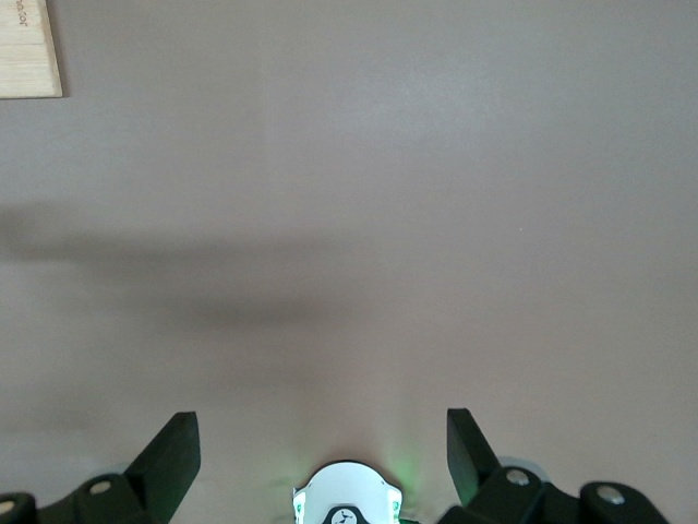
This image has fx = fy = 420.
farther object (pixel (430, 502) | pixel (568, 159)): pixel (430, 502)
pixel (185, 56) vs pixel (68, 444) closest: pixel (185, 56)
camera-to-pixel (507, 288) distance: 64.7 cm
